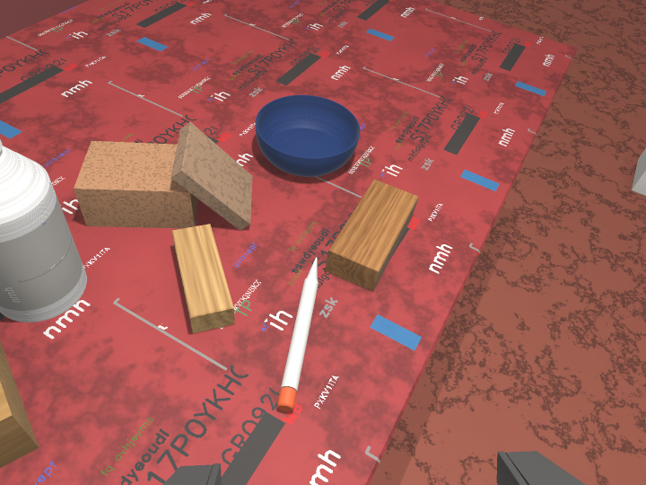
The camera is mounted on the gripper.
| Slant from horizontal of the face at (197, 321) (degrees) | 89 degrees |
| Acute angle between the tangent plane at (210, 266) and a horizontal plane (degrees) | 0 degrees |
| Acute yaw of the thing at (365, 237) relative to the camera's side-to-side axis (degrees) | 64 degrees |
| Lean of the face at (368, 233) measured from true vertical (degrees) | 90 degrees |
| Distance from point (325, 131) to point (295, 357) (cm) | 27 centimetres |
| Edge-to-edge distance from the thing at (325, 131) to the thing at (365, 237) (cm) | 4 centimetres |
